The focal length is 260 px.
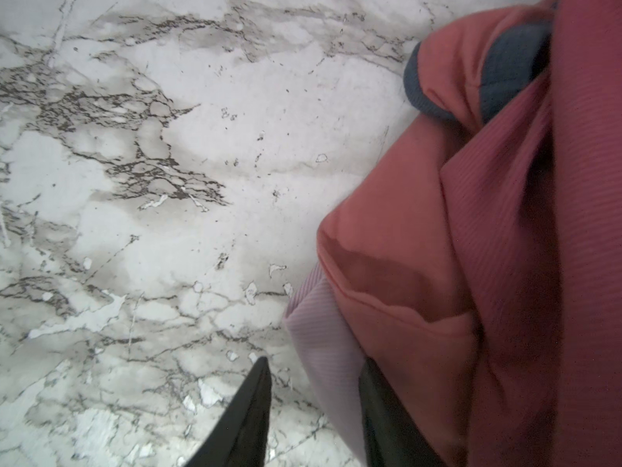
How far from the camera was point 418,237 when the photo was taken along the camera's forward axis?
10.6cm

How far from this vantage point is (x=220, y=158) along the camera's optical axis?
5.62 inches

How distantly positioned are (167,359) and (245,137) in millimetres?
112

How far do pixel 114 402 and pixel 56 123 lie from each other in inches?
5.69

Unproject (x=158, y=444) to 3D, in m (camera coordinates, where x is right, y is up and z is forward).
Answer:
(-0.069, -0.090, 0.124)

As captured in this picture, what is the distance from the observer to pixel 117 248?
0.138m

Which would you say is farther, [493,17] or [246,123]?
[246,123]

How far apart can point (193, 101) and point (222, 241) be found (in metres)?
0.079

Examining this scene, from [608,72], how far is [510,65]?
32 millimetres

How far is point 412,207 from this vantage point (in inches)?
4.31

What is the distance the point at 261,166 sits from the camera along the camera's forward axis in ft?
0.463

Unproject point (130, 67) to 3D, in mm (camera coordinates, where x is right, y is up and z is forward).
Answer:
(-106, 92, 153)

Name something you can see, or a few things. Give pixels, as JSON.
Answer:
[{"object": "cloth", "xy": [312, 316]}]

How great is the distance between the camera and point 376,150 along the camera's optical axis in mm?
139

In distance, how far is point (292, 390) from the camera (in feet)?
0.407

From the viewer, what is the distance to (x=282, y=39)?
152 millimetres

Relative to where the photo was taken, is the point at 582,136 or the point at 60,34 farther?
the point at 60,34

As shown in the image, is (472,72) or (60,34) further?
(60,34)
